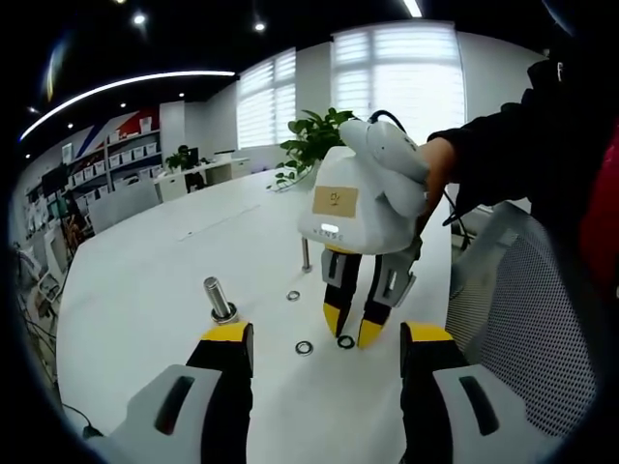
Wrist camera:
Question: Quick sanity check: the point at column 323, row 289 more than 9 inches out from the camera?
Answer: Yep

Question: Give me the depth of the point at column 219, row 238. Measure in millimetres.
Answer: 445 millimetres

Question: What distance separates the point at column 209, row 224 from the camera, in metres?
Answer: 0.528 metres

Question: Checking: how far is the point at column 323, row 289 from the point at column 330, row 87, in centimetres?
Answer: 282.2 centimetres

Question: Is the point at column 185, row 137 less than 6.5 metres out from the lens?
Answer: Yep

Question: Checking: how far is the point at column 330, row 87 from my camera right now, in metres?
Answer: 2.202 metres

